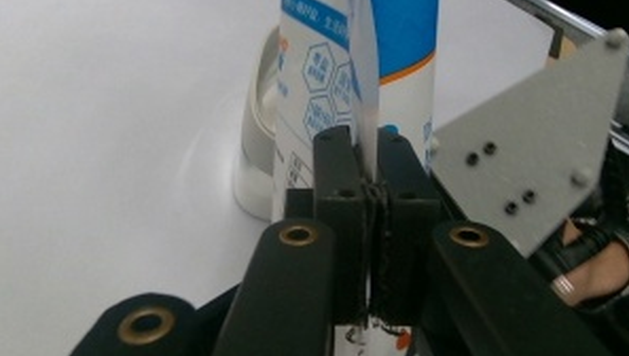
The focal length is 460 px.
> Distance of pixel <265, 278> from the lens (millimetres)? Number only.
67
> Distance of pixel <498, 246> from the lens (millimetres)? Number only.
75
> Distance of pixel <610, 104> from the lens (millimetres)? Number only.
156
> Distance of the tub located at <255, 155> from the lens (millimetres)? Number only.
222
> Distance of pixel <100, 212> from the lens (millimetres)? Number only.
271
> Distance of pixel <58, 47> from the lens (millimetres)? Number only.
307
